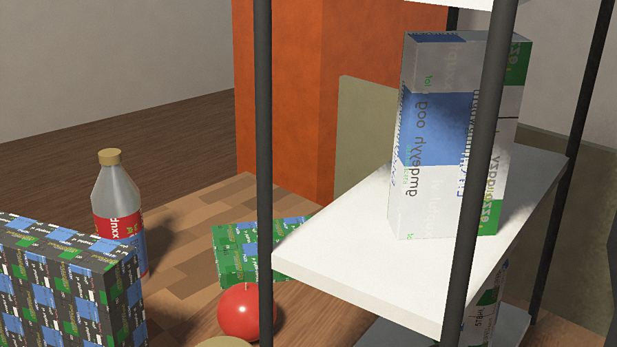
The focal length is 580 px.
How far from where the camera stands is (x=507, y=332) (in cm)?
77.1

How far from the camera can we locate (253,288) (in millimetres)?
753

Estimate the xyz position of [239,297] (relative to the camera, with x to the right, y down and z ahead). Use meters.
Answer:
(-0.087, 0.157, 0.737)

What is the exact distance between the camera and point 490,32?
325mm

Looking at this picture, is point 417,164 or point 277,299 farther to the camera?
point 277,299

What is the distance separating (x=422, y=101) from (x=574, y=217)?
2.474 feet

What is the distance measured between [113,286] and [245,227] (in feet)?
1.34

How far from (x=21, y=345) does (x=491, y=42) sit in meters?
0.60

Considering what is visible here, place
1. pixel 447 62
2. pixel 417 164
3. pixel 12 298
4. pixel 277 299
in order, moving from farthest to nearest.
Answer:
pixel 277 299, pixel 12 298, pixel 417 164, pixel 447 62

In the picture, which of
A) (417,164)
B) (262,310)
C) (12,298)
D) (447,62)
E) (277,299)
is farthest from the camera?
(277,299)

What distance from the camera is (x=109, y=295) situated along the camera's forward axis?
56.8 centimetres

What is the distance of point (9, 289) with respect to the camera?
620mm

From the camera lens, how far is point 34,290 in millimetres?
605

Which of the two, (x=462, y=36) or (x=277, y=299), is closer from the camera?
(x=462, y=36)

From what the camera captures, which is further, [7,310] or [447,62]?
[7,310]

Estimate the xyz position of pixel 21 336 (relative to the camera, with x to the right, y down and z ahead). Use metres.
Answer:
(-0.318, 0.181, 0.648)

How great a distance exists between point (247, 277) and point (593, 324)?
70.8 centimetres

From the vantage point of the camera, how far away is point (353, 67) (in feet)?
7.06

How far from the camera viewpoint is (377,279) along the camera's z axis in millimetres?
470

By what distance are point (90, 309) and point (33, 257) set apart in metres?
0.08

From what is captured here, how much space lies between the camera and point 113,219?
799 millimetres

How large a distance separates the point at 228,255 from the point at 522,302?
17.35 inches

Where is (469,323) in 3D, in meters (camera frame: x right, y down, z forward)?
(0.191, 0.178, 0.693)
